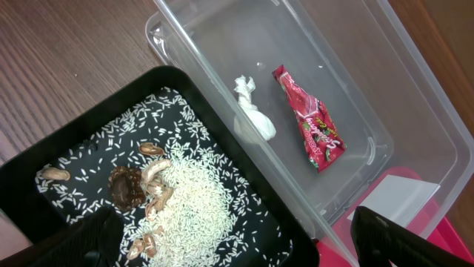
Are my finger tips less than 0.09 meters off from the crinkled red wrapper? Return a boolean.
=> False
